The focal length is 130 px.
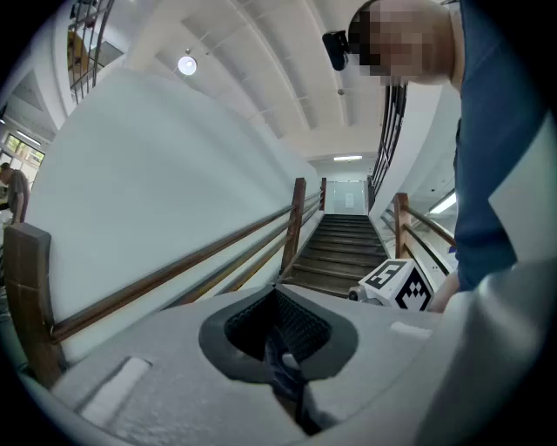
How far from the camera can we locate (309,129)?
462.0 cm

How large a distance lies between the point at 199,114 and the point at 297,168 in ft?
5.910

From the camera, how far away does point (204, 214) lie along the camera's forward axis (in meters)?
0.730

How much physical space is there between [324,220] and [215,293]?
117.90 inches

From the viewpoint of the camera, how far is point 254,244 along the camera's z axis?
1145 mm

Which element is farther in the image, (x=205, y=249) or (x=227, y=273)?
(x=227, y=273)

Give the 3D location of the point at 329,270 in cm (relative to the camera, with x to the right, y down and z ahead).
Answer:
(63.5, 62.1, 153.6)

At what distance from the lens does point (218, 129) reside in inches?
30.19

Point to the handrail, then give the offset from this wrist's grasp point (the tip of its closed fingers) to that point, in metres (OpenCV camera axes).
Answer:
[175,271], offset (-0.500, 0.186, 0.398)

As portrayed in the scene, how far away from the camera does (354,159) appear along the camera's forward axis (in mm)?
4972

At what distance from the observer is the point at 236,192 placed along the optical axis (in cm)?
96.8

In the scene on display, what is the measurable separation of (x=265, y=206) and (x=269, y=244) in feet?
1.314

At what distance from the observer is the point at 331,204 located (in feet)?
17.995

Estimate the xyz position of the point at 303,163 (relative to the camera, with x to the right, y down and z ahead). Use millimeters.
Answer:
(500, -1186, 2540)

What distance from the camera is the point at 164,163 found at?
497 mm

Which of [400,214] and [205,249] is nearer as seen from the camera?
[205,249]

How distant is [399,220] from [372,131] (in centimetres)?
457.2

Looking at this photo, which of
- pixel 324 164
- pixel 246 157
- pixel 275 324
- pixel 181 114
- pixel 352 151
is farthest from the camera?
pixel 324 164
